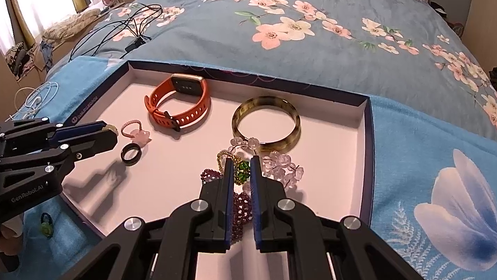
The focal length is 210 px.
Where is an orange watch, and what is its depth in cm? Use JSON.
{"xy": [191, 85], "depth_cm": 22.4}
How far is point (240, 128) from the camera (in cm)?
19.6
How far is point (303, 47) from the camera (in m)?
0.401
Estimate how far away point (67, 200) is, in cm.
12.4
